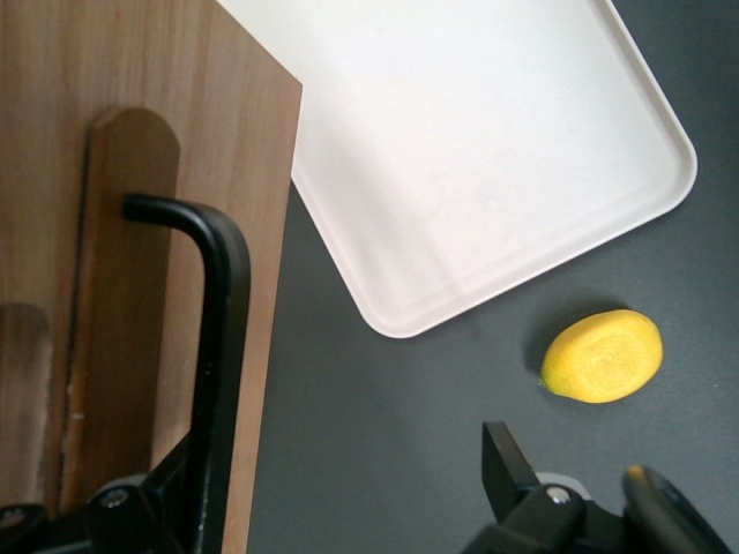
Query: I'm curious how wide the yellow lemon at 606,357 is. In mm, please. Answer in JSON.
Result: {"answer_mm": 82}
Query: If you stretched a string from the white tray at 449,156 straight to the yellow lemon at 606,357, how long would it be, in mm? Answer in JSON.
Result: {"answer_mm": 187}
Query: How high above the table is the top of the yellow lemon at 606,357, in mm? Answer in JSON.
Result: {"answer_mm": 41}
